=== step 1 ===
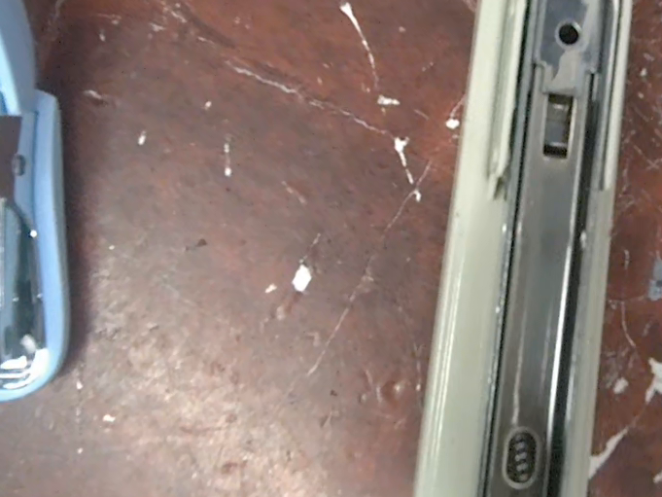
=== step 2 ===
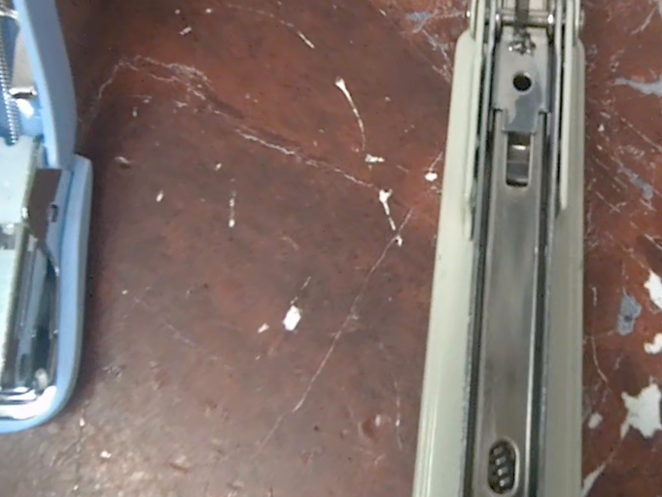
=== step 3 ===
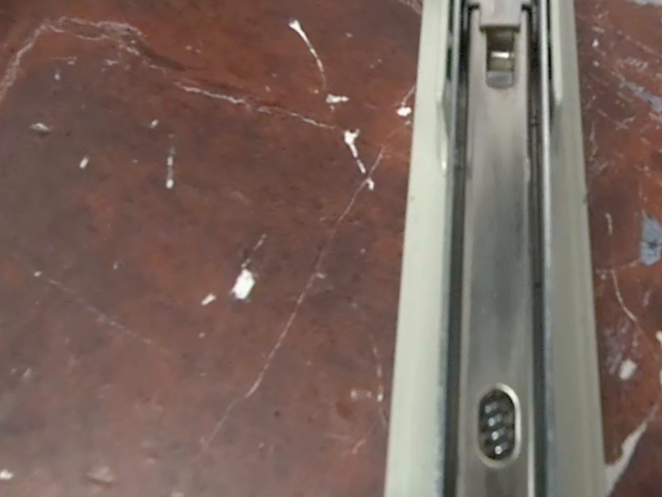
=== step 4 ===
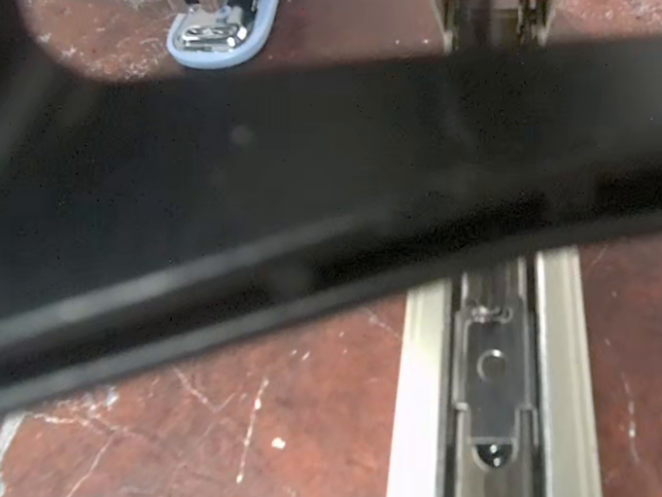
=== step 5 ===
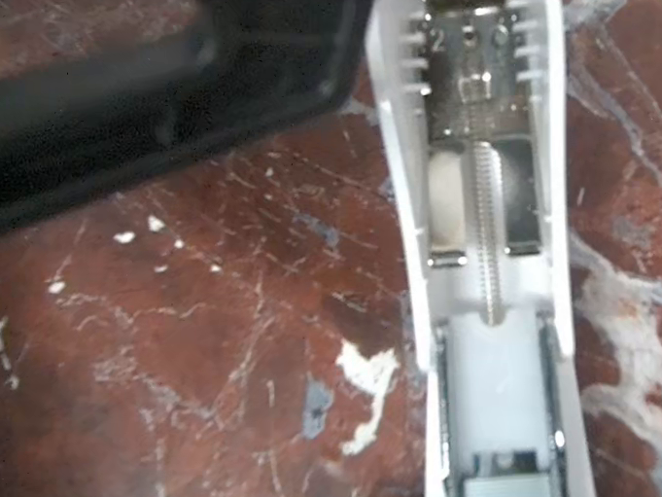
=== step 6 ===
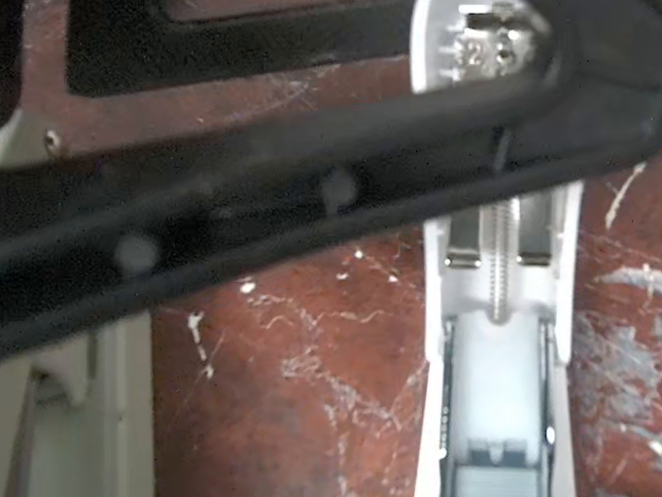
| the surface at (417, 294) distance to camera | 128 millimetres |
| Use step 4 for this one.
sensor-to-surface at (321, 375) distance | 137 millimetres |
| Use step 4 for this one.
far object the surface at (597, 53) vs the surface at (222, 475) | the surface at (222, 475) |
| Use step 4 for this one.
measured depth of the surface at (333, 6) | 194 millimetres |
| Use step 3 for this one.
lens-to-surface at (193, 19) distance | 156 millimetres |
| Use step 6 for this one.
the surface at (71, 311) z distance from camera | 54 millimetres |
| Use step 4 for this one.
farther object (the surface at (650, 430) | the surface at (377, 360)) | the surface at (377, 360) |
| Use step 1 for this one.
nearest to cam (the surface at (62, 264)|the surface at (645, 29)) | the surface at (645, 29) |
